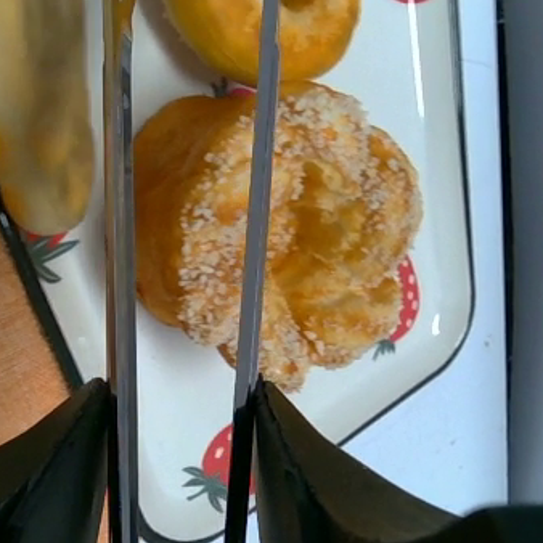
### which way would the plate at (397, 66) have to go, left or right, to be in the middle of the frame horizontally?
left

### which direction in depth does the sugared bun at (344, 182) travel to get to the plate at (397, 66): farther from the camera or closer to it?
farther

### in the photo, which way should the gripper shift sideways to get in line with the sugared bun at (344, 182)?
right

